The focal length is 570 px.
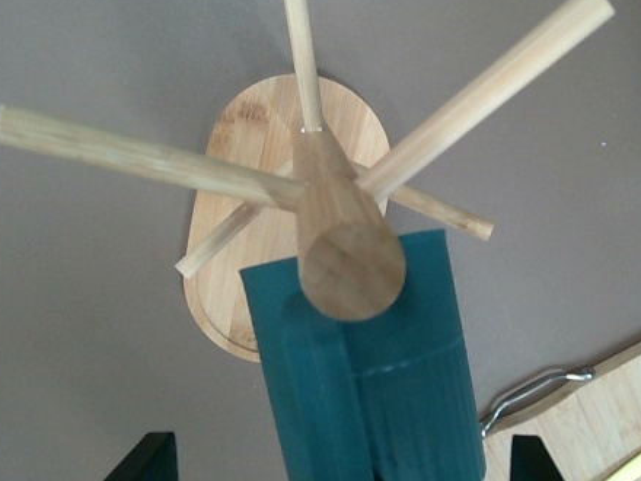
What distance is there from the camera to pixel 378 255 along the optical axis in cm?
12.5

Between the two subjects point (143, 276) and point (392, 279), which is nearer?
point (392, 279)

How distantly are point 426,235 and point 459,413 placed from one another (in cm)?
5.9

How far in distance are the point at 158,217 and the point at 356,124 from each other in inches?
6.14

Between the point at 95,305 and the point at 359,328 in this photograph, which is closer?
the point at 359,328

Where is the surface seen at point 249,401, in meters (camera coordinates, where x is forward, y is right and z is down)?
(0.468, -0.057, 0.132)

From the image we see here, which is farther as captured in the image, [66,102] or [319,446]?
[66,102]

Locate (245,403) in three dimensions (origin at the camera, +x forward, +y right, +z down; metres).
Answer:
(0.468, -0.061, 0.133)

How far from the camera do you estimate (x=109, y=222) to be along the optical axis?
416 mm

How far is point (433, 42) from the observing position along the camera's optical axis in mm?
390

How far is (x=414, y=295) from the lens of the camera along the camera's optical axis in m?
0.173

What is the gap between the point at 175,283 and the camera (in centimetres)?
43.3

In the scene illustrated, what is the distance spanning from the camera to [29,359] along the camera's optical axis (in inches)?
17.46

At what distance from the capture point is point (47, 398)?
0.454 metres

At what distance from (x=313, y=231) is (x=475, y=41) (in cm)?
31.6

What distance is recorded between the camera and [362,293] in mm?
127

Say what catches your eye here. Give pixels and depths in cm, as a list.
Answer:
- cup (367, 392): 16.1 cm
- wooden mug stand (309, 196): 15.9 cm

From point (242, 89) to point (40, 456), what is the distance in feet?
1.095
